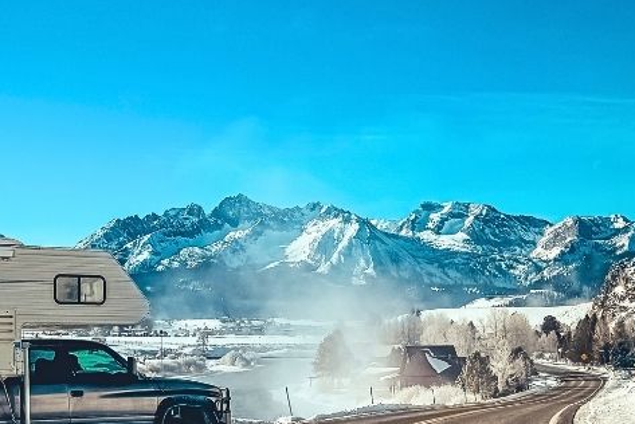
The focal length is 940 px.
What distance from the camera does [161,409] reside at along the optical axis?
14425 millimetres

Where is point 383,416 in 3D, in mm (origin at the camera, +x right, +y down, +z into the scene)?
(2294, 7289, 33498)

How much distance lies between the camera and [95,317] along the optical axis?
13390mm

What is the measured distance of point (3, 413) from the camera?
12917 millimetres

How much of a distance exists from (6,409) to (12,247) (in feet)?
7.57

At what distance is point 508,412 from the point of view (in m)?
38.5

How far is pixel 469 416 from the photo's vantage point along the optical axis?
33003 millimetres

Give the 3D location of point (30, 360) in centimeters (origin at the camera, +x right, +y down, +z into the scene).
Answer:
(-425, 219, 1351)

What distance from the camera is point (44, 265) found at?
13.1 m

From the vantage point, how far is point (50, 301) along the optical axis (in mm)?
13050

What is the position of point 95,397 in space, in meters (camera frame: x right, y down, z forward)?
(-3.34, 2.80, 13.83)

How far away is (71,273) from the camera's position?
43.8 feet

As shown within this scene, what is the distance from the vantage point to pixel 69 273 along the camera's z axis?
1331 centimetres
